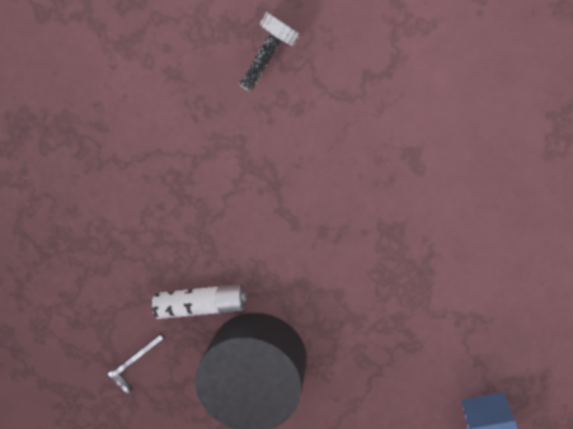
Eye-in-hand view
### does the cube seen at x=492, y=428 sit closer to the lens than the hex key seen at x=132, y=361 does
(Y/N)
Y

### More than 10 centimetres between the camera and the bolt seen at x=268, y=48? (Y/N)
Y

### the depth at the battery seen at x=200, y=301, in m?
0.294 metres

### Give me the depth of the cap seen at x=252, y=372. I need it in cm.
28.5 centimetres

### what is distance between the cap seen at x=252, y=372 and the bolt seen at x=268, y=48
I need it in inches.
6.6 inches

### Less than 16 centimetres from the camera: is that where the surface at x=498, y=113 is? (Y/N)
N

